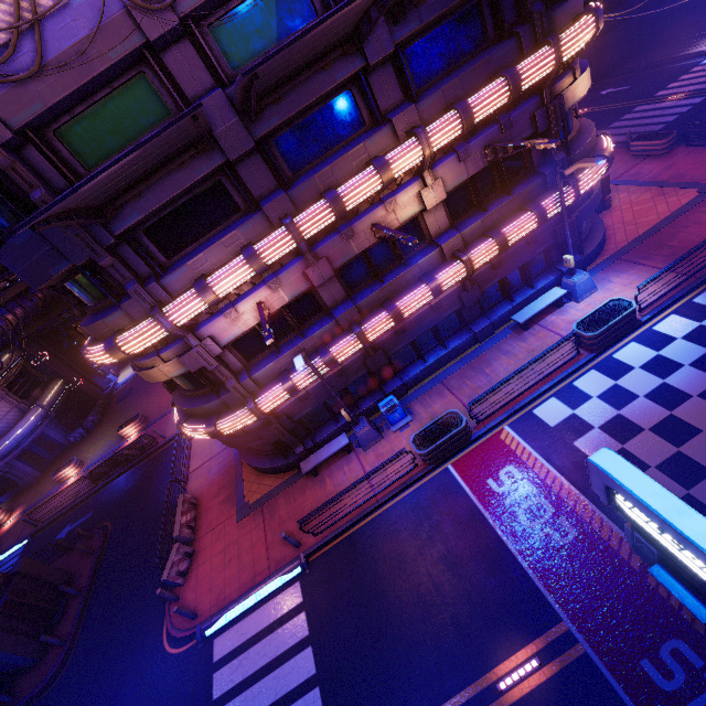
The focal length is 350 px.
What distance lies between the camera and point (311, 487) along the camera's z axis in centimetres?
1556

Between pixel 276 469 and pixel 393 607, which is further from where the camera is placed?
pixel 276 469

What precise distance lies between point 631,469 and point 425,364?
41.7ft

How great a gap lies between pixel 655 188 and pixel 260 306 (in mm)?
21435

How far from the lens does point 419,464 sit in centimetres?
1371

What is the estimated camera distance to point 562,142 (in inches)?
551

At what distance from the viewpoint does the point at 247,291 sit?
12.5 m

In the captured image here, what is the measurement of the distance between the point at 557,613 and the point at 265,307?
12369 millimetres

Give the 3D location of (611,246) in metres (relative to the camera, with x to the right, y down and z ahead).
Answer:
(12.55, -5.16, 17.12)

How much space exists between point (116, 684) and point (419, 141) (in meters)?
22.5

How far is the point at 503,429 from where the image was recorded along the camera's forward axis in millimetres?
13266

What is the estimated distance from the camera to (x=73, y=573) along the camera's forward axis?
19469 millimetres

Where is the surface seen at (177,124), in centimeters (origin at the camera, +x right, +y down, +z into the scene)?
(-322, -418, 645)

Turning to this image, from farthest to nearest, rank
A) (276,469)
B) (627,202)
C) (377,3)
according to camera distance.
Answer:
(627,202)
(276,469)
(377,3)

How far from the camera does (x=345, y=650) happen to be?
419 inches

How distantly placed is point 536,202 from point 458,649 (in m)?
15.4

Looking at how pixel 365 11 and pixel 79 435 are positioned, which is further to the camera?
pixel 79 435

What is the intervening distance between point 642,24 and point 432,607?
50925 millimetres

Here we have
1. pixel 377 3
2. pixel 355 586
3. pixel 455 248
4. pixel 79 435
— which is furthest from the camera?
pixel 79 435

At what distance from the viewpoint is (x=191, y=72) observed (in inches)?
381

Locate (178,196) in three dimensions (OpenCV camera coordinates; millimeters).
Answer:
(-5344, -4771, 10789)

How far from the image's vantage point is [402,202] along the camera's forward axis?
41.7 ft

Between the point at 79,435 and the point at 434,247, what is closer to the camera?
the point at 434,247
